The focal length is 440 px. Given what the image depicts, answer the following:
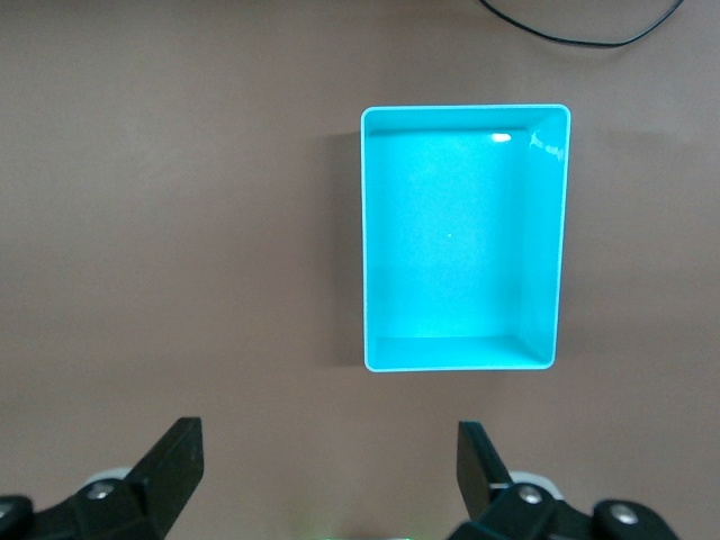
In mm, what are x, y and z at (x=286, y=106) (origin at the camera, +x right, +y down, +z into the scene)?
(-104, -225, 590)

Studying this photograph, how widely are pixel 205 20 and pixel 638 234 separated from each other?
667 mm

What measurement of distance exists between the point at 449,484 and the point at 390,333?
0.881ft

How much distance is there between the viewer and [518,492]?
10.5 centimetres

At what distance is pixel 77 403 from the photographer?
0.668m

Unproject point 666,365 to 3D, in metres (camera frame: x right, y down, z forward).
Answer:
(0.460, 0.141, 0.653)

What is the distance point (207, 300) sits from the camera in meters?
0.639

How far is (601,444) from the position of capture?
2.218 feet

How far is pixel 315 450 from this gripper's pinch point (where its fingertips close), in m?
0.565

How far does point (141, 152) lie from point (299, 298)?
0.301m

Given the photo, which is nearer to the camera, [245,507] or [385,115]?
[385,115]

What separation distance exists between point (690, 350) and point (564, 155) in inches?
15.46

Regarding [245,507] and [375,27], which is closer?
[375,27]

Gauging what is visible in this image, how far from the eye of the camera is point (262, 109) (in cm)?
59.1

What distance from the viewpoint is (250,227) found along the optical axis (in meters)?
0.620

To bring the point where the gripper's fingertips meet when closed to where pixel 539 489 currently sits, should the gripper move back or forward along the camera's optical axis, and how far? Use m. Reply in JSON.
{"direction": "back", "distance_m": 0.059}

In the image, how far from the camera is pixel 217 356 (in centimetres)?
65.3

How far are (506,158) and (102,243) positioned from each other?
1.926ft

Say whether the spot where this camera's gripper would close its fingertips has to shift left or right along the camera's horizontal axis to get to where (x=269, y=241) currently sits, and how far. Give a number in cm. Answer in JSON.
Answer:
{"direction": "left", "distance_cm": 12.2}

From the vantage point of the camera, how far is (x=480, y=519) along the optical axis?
3.76 inches

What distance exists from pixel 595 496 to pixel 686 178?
0.507 metres

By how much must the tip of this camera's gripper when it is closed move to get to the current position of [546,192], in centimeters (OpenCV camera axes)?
(24.4, -16.0, 38.7)

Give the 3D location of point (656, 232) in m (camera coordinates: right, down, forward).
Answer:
(0.421, -0.057, 0.618)

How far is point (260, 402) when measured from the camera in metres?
0.666

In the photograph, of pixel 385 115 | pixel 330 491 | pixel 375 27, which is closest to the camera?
pixel 385 115

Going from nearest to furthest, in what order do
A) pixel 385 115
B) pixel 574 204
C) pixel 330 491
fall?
pixel 385 115 → pixel 574 204 → pixel 330 491

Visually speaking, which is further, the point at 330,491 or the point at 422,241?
the point at 330,491
